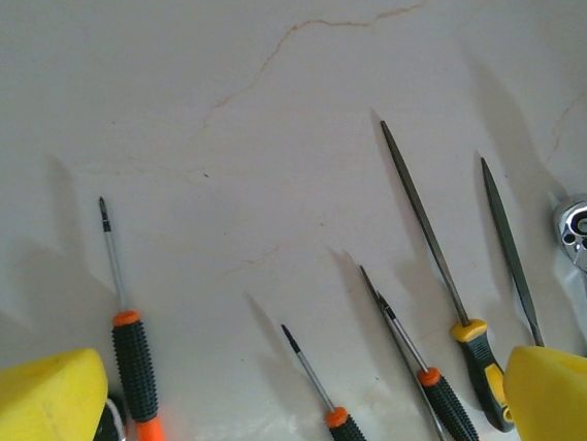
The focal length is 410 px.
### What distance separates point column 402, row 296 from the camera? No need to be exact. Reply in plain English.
Maybe 8 inches.

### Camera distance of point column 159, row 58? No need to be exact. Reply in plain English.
7 inches or so.

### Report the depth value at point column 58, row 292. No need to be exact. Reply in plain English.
Roughly 7 inches from the viewpoint.

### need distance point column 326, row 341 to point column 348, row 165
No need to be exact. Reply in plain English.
It's about 3 inches.

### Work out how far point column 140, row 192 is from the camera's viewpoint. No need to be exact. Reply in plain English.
About 7 inches from the camera.

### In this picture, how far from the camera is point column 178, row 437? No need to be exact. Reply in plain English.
It's 7 inches away.

